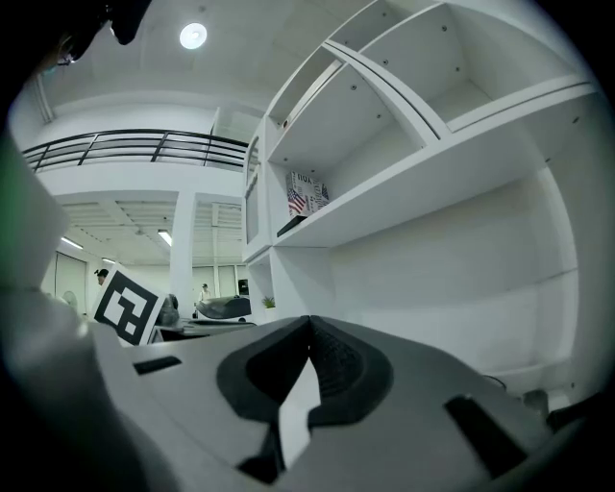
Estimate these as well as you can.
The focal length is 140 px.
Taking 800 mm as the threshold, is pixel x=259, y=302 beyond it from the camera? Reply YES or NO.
NO

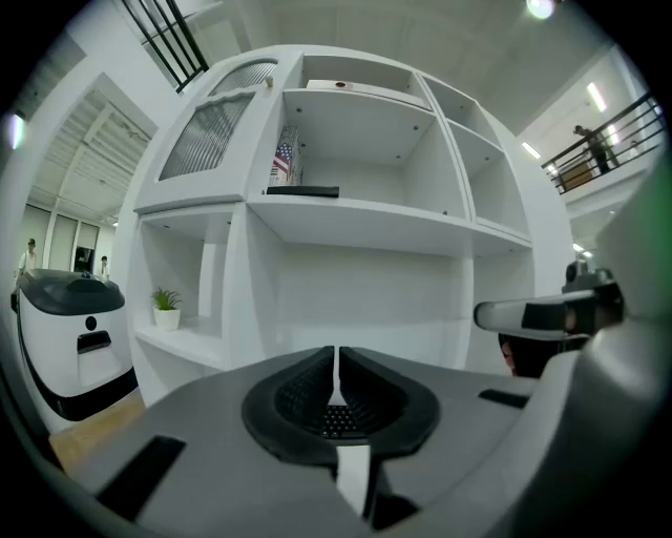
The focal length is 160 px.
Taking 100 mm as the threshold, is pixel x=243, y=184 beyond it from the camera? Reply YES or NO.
YES

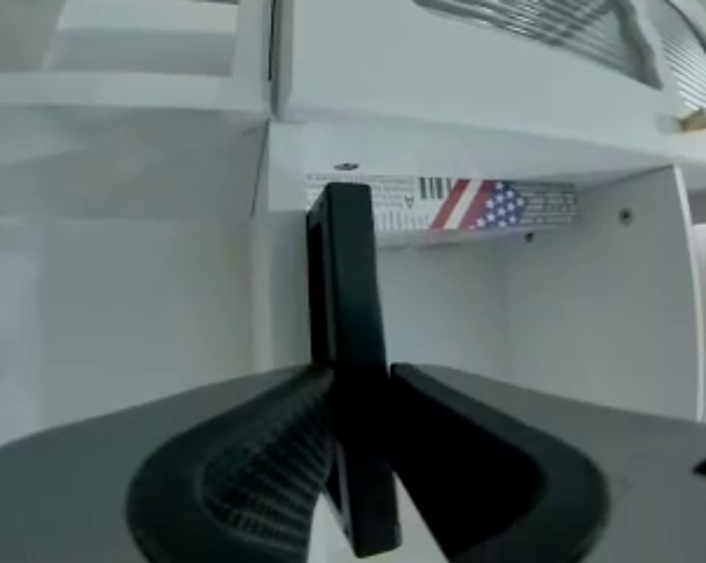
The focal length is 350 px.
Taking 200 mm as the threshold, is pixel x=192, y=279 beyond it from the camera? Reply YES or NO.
YES

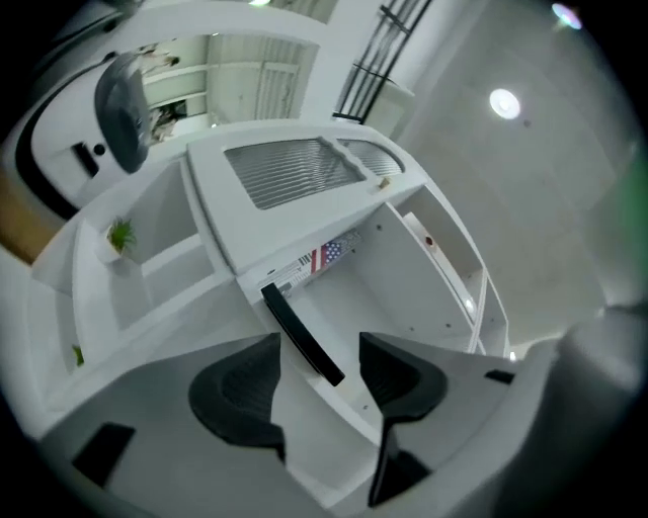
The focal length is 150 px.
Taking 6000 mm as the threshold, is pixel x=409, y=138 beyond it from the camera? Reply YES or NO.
NO

